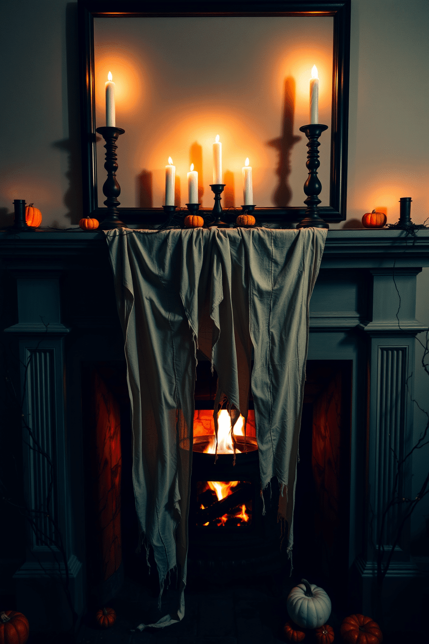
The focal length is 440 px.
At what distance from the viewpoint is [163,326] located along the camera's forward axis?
5.04ft

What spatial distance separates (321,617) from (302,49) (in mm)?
2106

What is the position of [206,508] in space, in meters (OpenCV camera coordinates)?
(-0.03, 0.78, 1.85)

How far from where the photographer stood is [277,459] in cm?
157

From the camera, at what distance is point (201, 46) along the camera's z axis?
66.9 inches

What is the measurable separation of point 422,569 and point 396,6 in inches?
88.6

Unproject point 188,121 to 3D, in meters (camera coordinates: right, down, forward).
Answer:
(-0.10, -0.79, 1.73)

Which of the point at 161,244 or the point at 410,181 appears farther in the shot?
the point at 410,181

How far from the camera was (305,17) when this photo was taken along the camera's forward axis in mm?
1691

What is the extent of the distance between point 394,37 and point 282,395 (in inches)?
56.4

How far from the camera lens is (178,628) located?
5.41ft

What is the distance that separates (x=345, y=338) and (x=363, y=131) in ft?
2.69

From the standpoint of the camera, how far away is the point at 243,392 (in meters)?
1.57

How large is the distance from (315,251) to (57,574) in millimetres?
1521

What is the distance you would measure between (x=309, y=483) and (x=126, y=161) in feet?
5.08

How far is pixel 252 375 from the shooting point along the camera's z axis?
1.52 m

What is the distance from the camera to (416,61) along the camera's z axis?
67.2 inches

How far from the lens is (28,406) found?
1.65 metres

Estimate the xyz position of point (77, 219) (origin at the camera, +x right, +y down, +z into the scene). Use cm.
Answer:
(-54, -41, 176)
